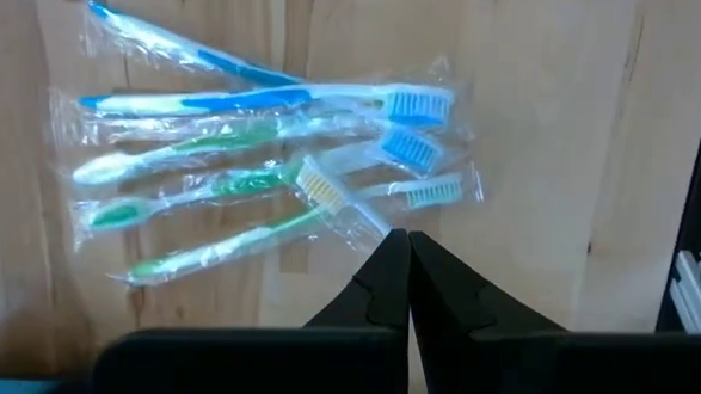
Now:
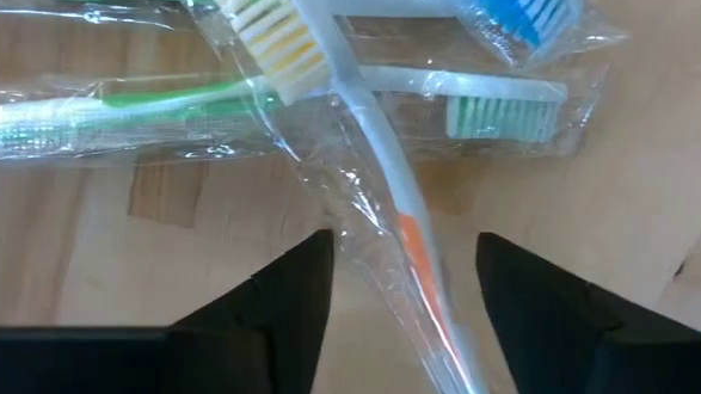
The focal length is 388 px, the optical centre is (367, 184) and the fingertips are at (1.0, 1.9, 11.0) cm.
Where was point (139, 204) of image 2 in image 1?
[284, 266]
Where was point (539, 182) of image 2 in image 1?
[471, 216]
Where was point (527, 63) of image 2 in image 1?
[426, 175]
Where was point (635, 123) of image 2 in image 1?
[513, 175]
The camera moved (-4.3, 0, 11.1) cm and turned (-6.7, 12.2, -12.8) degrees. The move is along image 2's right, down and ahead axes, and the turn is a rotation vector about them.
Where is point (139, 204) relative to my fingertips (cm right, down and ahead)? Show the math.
Same point in image 1: (284, 266)
Lens distortion: small
Corrected for the turn = (284, 266) rotated by (6.7, -12.2, 12.8) degrees = (182, 193)
Shift in x = 182 - 139 = 43 px
Pixels from centre = 182 - 367 = -185 px
Depth = (focal length * move right - pixels from centre * move ahead) / shift = (388 * (-4.3) - (-185) * 11.1) / 43 = (-1668.4 - (-2053.5)) / 43 = 385.1 / 43 = 9.0 cm
Right of the camera = (x - centre x) * depth / focal length = (139 - 367) * 9.0 / 388 = -5.3 cm
Down from the camera = (y - centre y) * depth / focal length = (204 - 184) * 9.0 / 388 = 0.5 cm
From the fingertips = (right, down, depth) - fingertips = (-5.3, 0.5, 9.0) - (1.0, 1.9, 11.0) = (-6.3, -1.4, -2.0) cm
Is that point where the fingertips would close? no
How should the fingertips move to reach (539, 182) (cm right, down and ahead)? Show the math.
Same point in image 1: (471, 216)
Lens distortion: small
Corrected for the turn = (471, 216) rotated by (6.7, -12.2, 12.8) degrees = (382, 183)
Shift in x = 382 - 539 = -157 px
Pixels from centre = 382 - 367 = 15 px
Depth = (focal length * move right - pixels from centre * move ahead) / shift = (388 * (-4.3) - 15 * 11.1) / (-157) = (-1668.4 - 166.5) / (-157) = -1834.9 / (-157) = 11.7 cm
Right of the camera = (x - centre x) * depth / focal length = (539 - 367) * 11.7 / 388 = 5.2 cm
Down from the camera = (y - centre y) * depth / focal length = (182 - 184) * 11.7 / 388 = -0.1 cm
From the fingertips = (right, down, depth) - fingertips = (5.2, -0.1, 11.7) - (1.0, 1.9, 11.0) = (4.2, -2.0, 0.7) cm
Is that point where the fingertips would close? maybe
